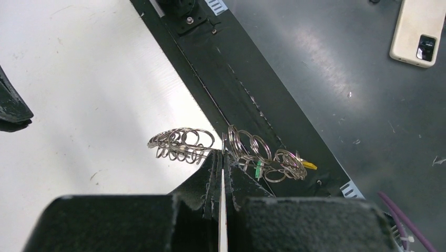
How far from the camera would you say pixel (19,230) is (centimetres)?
40.5 centimeters.
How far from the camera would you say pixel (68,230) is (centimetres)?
3.1 centimeters.
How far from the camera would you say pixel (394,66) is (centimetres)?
42.7 centimeters.
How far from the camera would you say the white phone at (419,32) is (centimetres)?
42.5 centimeters.
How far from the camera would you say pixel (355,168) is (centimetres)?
39.9 centimeters.
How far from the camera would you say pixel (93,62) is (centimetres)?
45.2 centimeters.
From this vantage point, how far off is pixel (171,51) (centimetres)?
Approximately 45.0 centimeters.
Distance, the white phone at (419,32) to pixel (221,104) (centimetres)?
The distance is about 39.6 centimeters.
